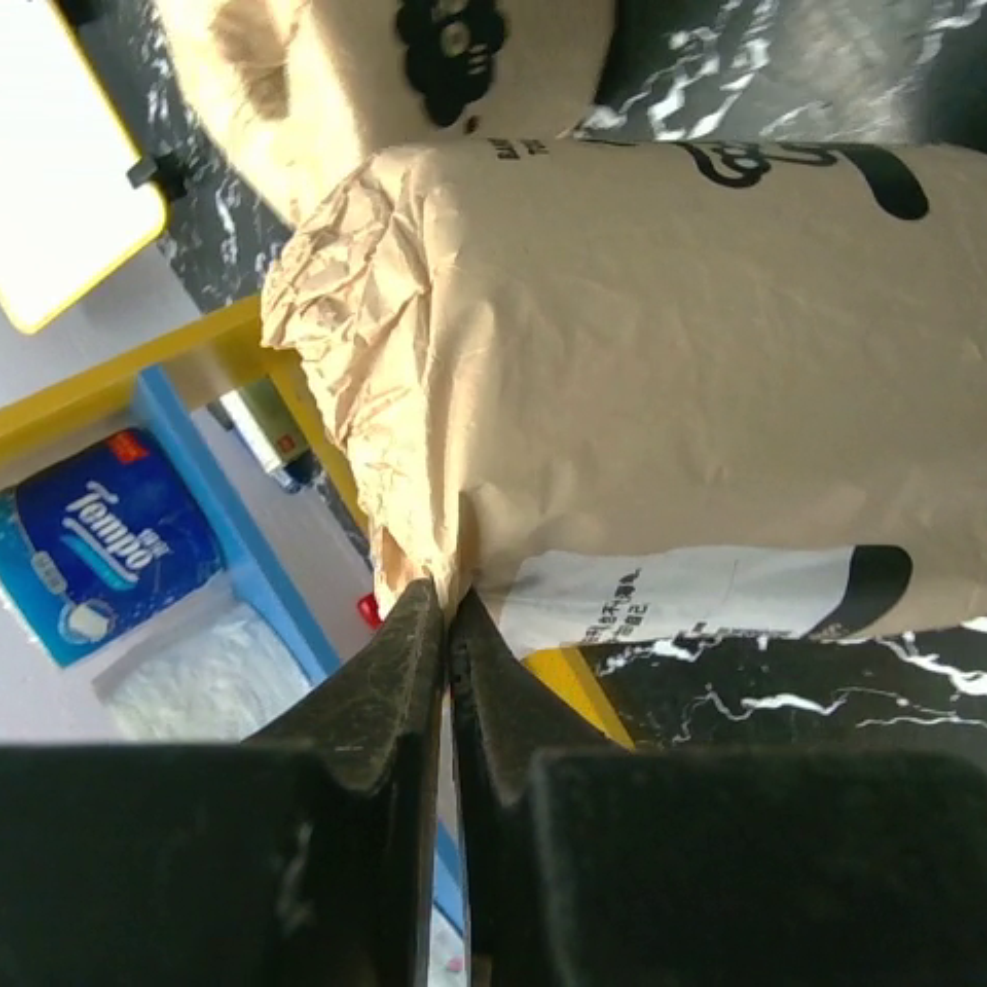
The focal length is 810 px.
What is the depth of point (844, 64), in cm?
21.8
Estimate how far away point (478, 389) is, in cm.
12.0
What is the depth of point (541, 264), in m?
0.125
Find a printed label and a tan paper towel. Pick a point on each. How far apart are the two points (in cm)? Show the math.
Printed label: at (568, 597), depth ≈ 13.3 cm
Tan paper towel: at (656, 389), depth ≈ 12.5 cm
Gap across the image ≈ 3.5 cm
Depth gap = 13.3 - 12.5 = 0.8 cm
Straight-line distance = √(gap across the image² + depth gap²) = √(3.5² + 0.8²) = 3.6 cm
